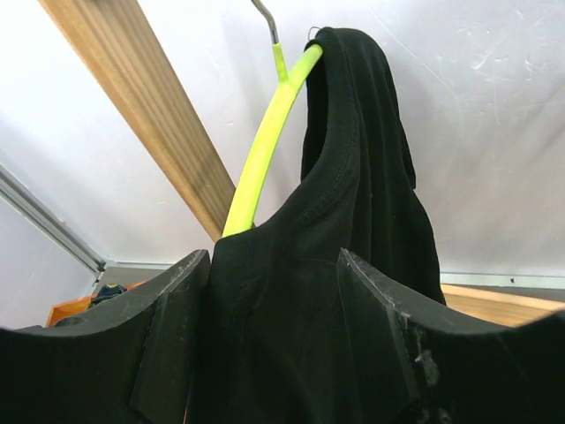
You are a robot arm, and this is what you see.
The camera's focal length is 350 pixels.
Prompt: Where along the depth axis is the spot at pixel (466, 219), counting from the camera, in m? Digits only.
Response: 0.514

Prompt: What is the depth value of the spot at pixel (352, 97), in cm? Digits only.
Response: 20.0

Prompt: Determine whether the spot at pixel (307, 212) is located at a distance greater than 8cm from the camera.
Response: Yes.

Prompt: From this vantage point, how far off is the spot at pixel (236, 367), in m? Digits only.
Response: 0.122

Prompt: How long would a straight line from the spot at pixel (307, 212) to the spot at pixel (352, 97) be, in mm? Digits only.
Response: 86

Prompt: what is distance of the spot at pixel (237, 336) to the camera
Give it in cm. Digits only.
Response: 12.4

